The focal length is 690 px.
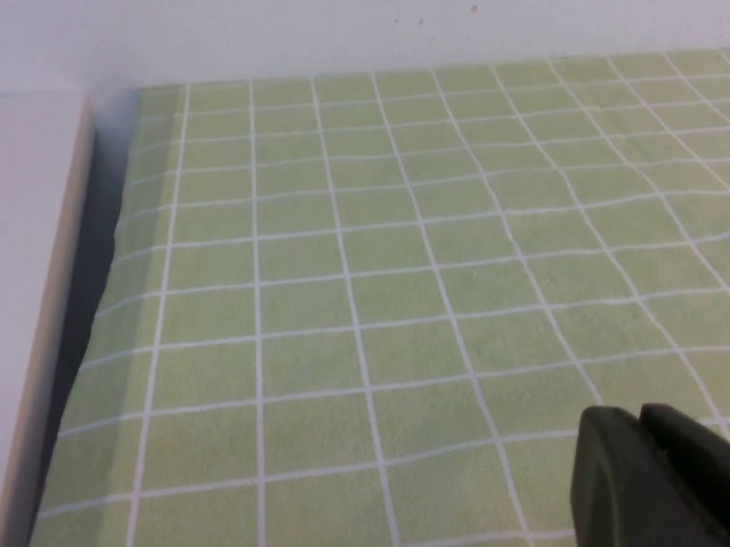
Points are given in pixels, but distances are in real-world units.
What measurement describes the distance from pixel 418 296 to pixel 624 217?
15.0cm

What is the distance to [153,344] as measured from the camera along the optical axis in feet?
1.15

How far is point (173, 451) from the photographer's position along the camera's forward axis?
0.991ft

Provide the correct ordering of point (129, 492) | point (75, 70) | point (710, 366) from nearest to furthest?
point (129, 492)
point (710, 366)
point (75, 70)

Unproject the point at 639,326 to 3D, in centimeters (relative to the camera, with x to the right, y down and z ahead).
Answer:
(14.3, 2.3, 35.6)

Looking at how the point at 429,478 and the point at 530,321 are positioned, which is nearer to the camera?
the point at 429,478

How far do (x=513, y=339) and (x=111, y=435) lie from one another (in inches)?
7.77

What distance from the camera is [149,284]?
388 mm

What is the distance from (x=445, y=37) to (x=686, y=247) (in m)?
0.28

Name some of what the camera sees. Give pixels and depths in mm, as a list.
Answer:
- pale board (34,296): 384 mm

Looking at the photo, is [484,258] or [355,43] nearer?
[484,258]

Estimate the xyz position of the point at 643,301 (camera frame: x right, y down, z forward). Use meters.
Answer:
(0.151, 0.010, 0.370)

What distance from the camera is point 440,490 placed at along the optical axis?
0.934 feet

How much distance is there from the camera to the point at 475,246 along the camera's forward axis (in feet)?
1.34

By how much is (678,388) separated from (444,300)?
4.75 inches

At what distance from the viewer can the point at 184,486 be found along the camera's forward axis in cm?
28.9

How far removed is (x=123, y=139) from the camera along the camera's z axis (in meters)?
0.60

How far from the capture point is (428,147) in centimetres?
49.7
